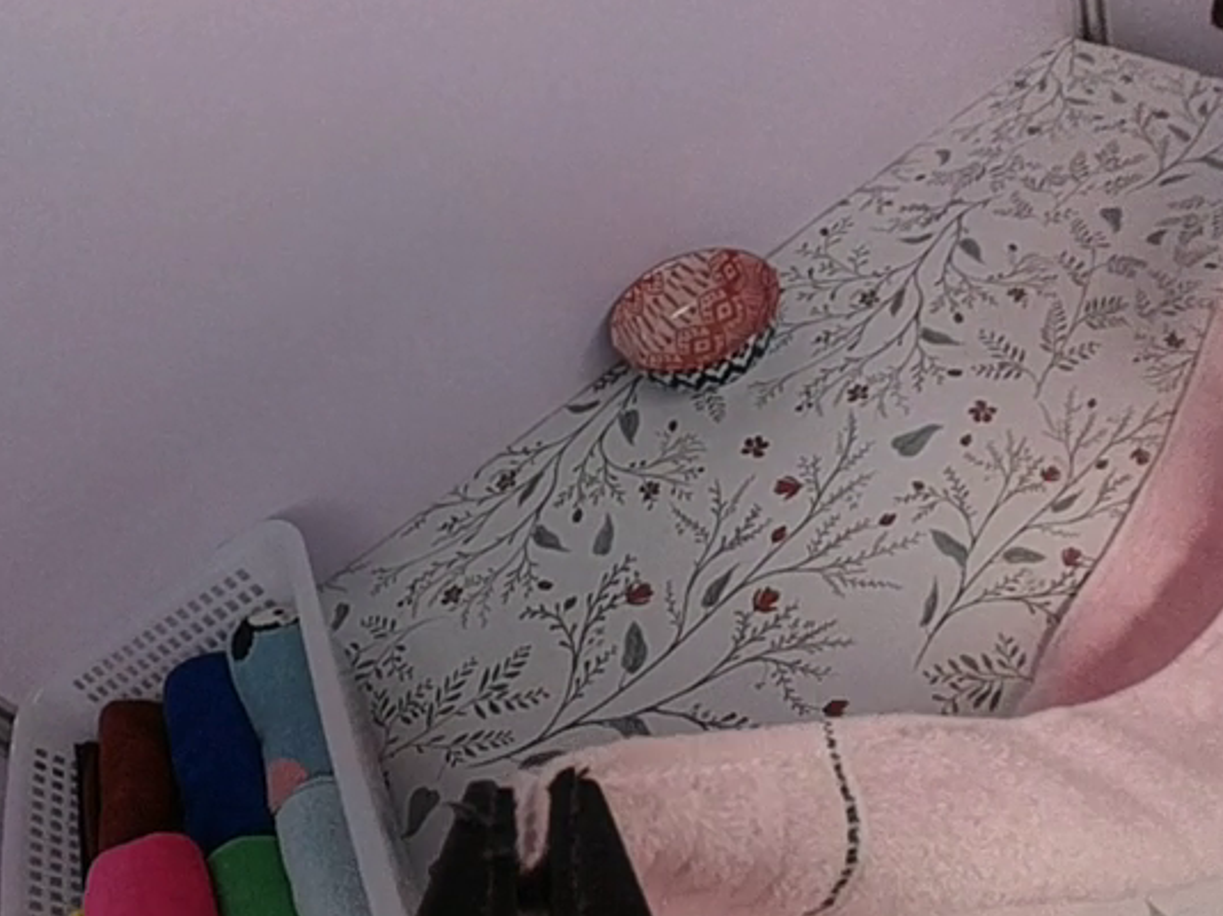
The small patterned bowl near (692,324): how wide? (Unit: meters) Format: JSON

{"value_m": 0.114}

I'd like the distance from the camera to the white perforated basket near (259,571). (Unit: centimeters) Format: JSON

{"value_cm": 45.3}

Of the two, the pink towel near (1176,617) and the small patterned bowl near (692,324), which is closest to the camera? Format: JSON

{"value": "pink towel"}

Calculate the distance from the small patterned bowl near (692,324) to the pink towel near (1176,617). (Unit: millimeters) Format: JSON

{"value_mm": 368}

